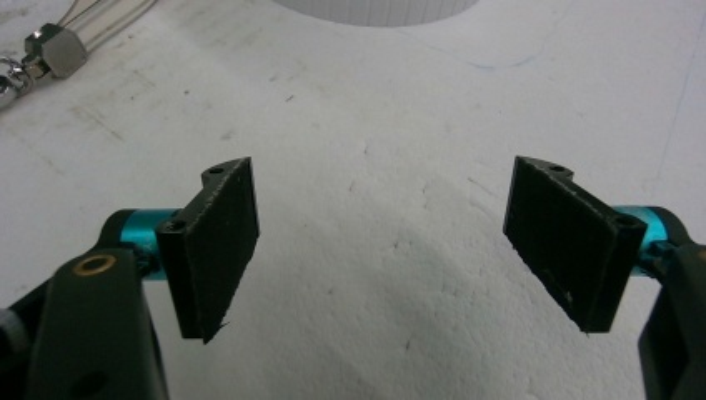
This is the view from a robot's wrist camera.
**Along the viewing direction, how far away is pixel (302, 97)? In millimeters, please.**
roughly 159 millimeters

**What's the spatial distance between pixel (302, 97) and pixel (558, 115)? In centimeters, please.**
roughly 11.8 centimeters

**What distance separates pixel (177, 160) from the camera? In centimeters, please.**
roughly 13.7 centimeters

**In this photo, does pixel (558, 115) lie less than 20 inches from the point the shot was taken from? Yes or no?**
yes

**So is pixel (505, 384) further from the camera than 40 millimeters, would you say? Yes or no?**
yes

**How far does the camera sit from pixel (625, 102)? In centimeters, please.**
roughly 17.5 centimeters

